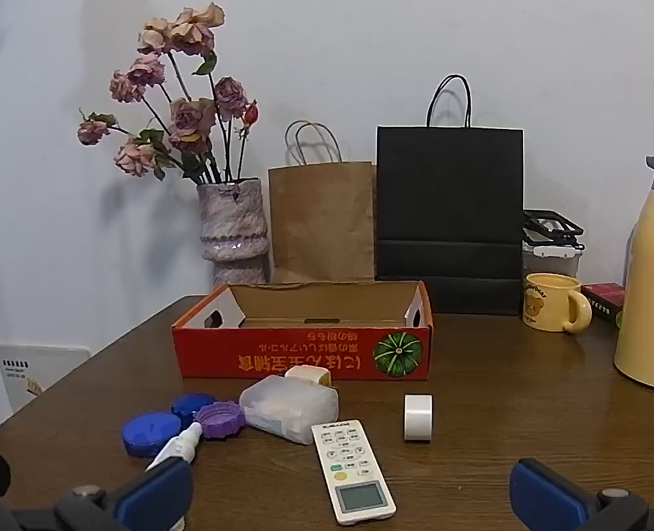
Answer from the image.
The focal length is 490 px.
Question: camera to point x=600, y=203 distance pls
In centimetres, please.
Answer: about 84.4 cm

Question: Would you say point x=339, y=484 or point x=465, y=295 is farther from the camera?
Answer: point x=465, y=295

Question: How far is point x=118, y=253 from me, looking through this camera, in centimetres?
Answer: about 109.1 cm

Question: Can you tell how far point x=148, y=418 is from the camera, in centimetres?
Answer: about 47.5 cm

Question: Tell me how far into the scene point x=298, y=494 sits, measured from the camera. In centimetres, please.
Answer: about 37.3 cm

Question: What's the camera's distance to point x=457, y=326, in centimetres?
Answer: about 75.4 cm

